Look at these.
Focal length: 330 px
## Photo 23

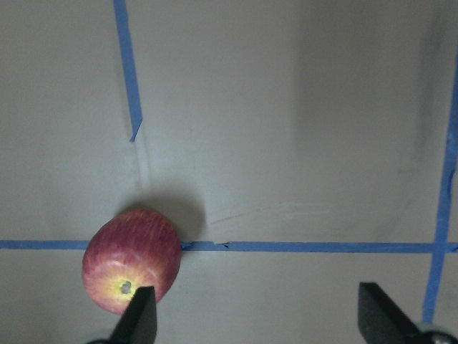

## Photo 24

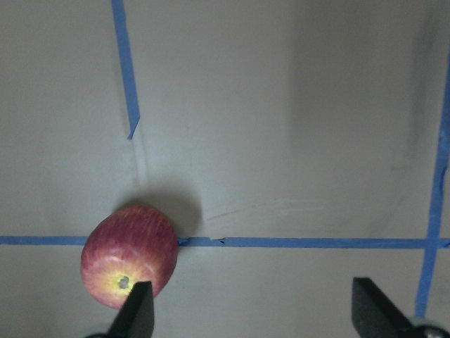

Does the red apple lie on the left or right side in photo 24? left
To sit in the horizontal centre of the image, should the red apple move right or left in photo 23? right
